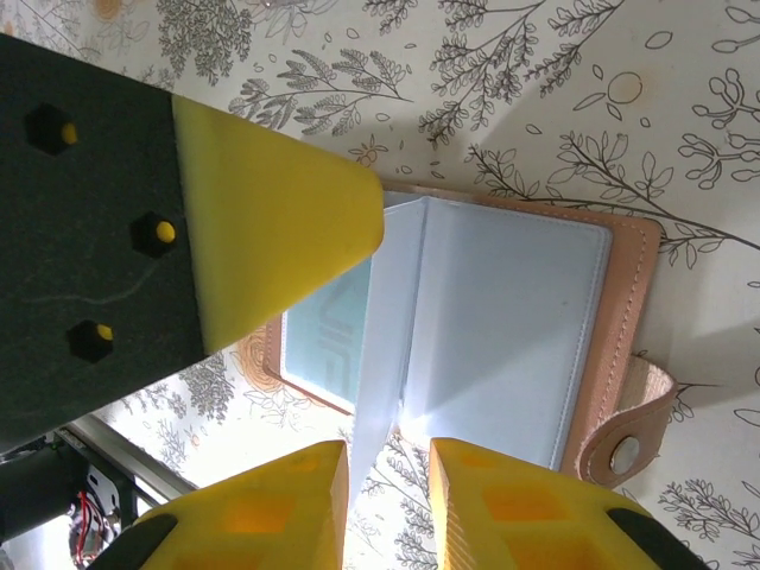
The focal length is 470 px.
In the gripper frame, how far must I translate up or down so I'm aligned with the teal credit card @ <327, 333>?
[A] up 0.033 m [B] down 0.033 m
[B]
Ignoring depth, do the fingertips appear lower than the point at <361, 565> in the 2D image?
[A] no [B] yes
[A]
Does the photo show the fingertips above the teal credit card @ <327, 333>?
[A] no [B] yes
[A]
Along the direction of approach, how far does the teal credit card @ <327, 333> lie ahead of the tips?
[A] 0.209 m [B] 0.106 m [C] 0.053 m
[B]
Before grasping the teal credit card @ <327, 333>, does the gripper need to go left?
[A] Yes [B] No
[A]
